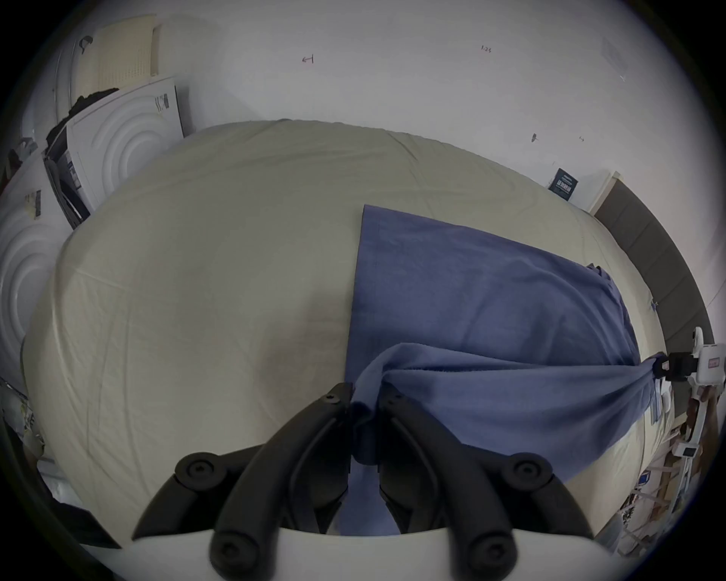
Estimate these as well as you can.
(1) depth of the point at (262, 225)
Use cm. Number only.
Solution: 23.2
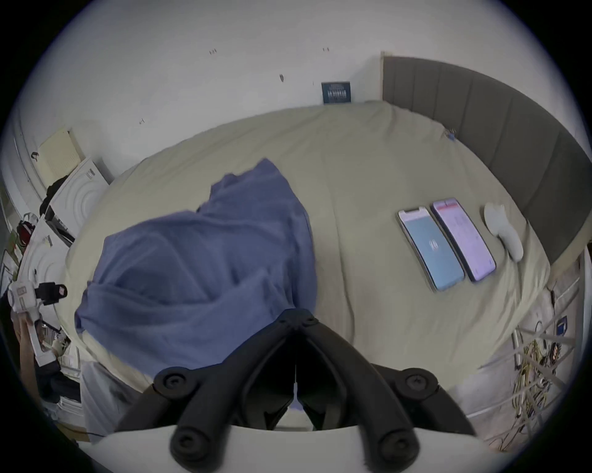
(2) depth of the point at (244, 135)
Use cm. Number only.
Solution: 57.4
